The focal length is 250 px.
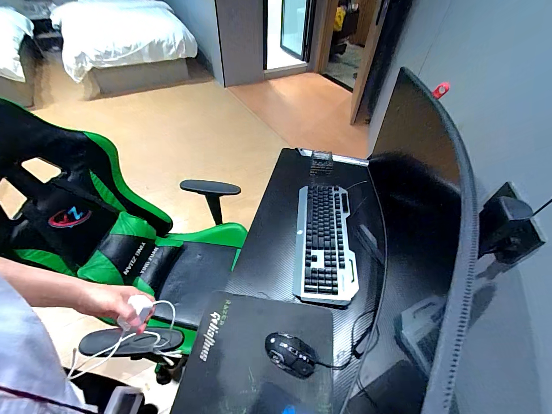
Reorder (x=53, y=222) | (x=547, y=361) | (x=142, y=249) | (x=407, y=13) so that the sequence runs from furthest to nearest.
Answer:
(x=407, y=13) → (x=142, y=249) → (x=53, y=222) → (x=547, y=361)

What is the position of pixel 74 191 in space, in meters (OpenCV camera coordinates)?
(-0.633, -0.049, 0.777)

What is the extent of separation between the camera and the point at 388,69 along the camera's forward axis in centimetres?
204.1

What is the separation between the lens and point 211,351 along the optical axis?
598 mm

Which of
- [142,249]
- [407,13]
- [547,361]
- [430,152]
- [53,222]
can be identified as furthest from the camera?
[407,13]

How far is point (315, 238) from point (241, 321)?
32.6cm

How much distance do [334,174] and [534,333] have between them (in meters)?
0.696

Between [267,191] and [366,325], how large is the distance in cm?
61.5

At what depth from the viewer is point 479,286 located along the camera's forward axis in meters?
0.571

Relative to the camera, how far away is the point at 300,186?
101.5 cm

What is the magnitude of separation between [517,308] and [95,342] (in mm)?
972

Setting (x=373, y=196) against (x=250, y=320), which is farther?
(x=373, y=196)

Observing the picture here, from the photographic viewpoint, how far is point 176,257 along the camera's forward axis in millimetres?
1052

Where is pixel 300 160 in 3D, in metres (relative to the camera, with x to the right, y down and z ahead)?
(0.112, -0.212, 1.122)

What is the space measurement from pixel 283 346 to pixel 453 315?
17.22 inches

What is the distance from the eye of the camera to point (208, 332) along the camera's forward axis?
624 millimetres

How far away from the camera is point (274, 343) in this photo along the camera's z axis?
58.3 centimetres

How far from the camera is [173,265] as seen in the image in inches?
40.97

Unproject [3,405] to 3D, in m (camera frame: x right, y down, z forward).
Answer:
(-0.235, 0.172, 0.214)

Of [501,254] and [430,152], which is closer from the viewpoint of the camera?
[501,254]

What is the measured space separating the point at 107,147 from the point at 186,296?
2.027 ft

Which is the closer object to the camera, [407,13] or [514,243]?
[514,243]

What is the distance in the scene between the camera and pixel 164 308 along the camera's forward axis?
35.85 inches
